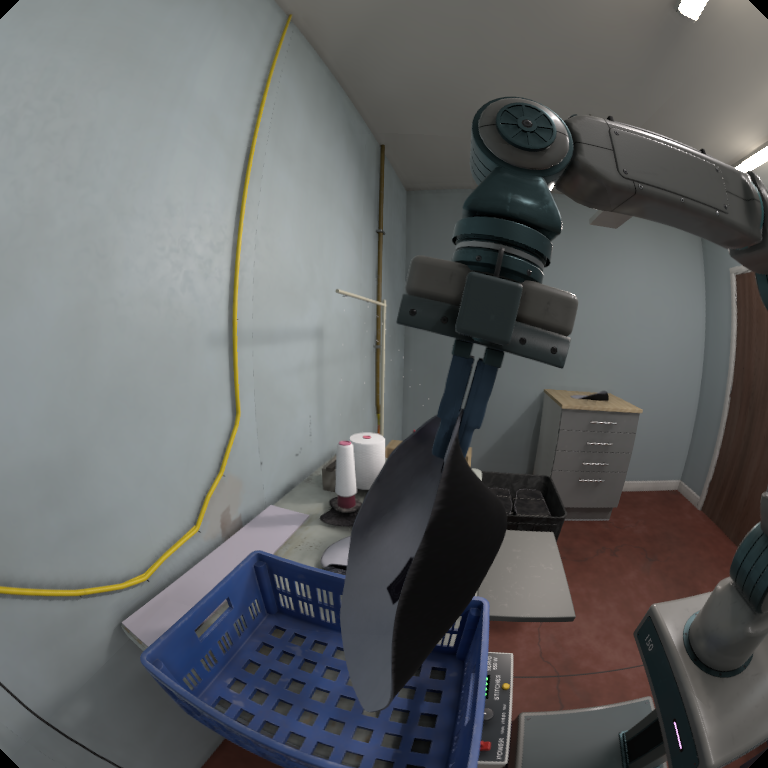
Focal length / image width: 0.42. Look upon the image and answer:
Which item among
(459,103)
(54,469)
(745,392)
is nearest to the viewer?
(54,469)

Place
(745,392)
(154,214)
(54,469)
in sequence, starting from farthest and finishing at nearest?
(745,392)
(154,214)
(54,469)

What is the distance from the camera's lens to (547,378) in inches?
92.31

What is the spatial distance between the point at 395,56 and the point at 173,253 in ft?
4.193

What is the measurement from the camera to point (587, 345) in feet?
7.234

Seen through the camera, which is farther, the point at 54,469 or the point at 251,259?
the point at 251,259

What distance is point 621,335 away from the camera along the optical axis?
2.099 metres

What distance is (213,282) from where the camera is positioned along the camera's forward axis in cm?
65.9

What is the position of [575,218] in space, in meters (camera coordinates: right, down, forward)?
(1.577, -1.363, 2.053)

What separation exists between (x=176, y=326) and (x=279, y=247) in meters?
0.460

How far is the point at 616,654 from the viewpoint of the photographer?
77.7cm

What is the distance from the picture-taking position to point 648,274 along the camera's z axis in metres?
1.929

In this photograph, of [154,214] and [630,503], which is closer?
[154,214]

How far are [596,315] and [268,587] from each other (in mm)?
2713

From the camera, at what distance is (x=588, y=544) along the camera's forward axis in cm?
163.6

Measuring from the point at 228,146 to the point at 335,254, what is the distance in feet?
2.346

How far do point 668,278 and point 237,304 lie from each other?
10.249 feet

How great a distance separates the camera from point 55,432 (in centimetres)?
31.2

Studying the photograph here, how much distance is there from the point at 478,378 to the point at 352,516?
0.786m

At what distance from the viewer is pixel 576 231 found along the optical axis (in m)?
2.073

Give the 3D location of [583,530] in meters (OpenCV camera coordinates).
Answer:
(1.422, 1.044, 1.799)

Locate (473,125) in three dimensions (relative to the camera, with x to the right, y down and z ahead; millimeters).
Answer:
(59, -171, 156)

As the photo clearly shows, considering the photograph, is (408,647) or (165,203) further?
(165,203)
